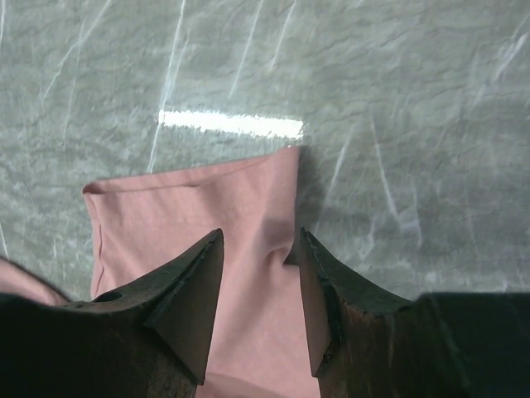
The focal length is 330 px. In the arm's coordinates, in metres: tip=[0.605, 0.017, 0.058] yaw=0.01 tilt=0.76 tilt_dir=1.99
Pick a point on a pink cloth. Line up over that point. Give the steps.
Pink cloth: pixel (147, 217)
Where the gripper would land: (279, 223)
Gap right in the image: about -0.097 m
Gap up in the image: about -0.009 m
Image right, in the arm's axes = (cos(yaw), sin(yaw)) = (cos(0.01), sin(0.01)) = (1.000, 0.010)
Image up, in the arm's axes = (-sin(yaw), cos(yaw)) = (-0.010, 1.000)
Move = gap right * image right + gap up * image up = -0.097 * (1.000, 0.010) + (-0.009) * (-0.010, 1.000) = (-0.097, -0.010) m
Goal = tip + move = (0.605, 0.017) + (-0.097, -0.010) = (0.508, 0.007) m
Length of the move = sqrt((-0.097)^2 + (-0.010)^2) = 0.098 m
Lined up before the move (within 0.02 m)? 0.098 >= 0.02, so no
